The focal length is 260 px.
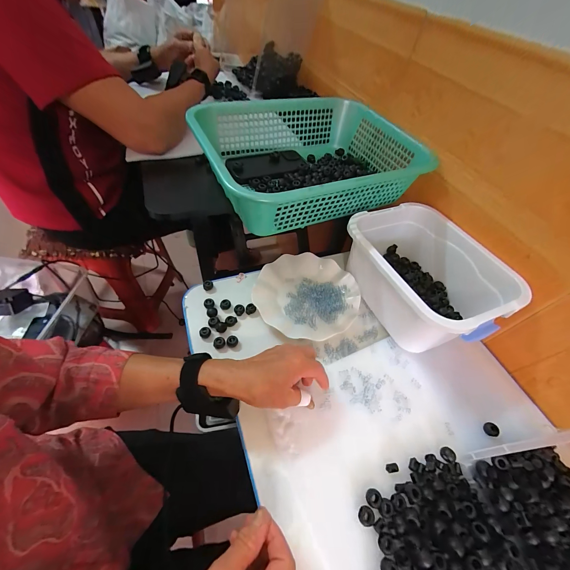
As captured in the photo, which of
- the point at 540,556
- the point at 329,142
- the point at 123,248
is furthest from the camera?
the point at 123,248

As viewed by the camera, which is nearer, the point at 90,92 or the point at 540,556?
the point at 540,556

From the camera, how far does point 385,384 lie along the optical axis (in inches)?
15.47

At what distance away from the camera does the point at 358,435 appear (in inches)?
13.68

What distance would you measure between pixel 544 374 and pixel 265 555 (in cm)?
45.2

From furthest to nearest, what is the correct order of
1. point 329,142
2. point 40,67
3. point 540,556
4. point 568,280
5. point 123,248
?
point 123,248
point 329,142
point 40,67
point 568,280
point 540,556

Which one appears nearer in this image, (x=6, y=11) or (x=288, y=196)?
(x=288, y=196)

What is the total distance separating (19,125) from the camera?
480mm

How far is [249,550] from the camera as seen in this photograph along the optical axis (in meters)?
0.236

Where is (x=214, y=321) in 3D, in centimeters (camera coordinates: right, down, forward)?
(-11.5, 6.0, 42.6)

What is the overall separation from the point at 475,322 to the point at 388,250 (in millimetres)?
262

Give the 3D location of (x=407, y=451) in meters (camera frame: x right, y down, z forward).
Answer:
(0.160, 0.217, 0.339)

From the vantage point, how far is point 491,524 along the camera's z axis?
29.3 cm

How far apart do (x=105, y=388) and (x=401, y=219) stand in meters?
0.538

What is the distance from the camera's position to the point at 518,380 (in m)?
0.428

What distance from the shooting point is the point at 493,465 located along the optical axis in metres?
0.318

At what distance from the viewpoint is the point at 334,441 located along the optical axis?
34.1 centimetres

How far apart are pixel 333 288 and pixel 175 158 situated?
41.8 centimetres

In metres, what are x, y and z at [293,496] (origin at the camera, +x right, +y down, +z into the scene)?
(0.010, 0.255, 0.314)

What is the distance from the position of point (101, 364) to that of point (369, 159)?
611mm

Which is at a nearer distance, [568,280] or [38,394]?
[38,394]

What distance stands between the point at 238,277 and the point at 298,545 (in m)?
0.382

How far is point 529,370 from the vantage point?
0.413 metres
